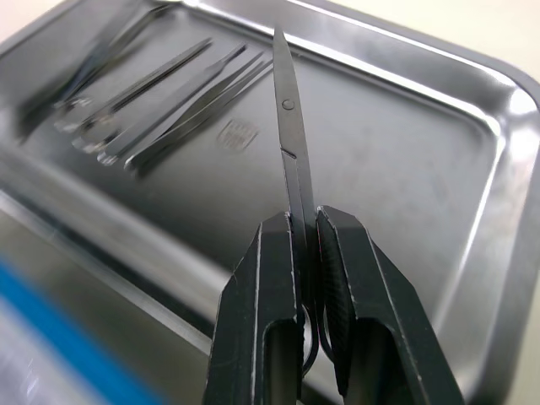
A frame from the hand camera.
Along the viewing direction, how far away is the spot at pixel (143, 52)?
It's about 0.231m away.
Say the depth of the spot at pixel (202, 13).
The depth is 0.248m.
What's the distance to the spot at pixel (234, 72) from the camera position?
Estimated at 0.221m.
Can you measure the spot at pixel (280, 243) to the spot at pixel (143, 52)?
About 0.215m apart.
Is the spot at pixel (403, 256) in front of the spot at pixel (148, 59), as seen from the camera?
Yes
